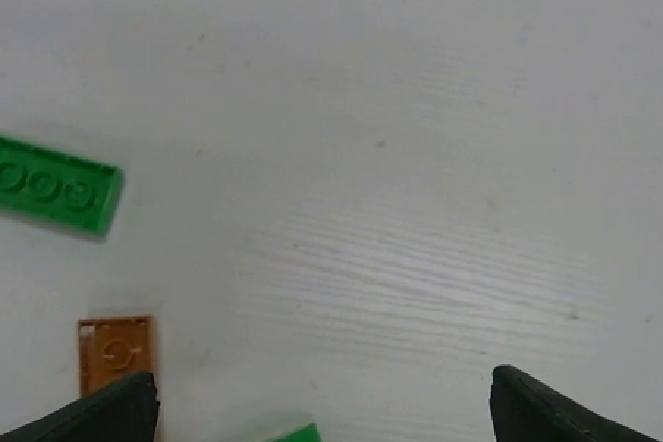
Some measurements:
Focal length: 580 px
<question>In this image, is the green brick at (41, 184) less than 4 inches from the tips of the fingers? (yes/no)</question>
<answer>No</answer>
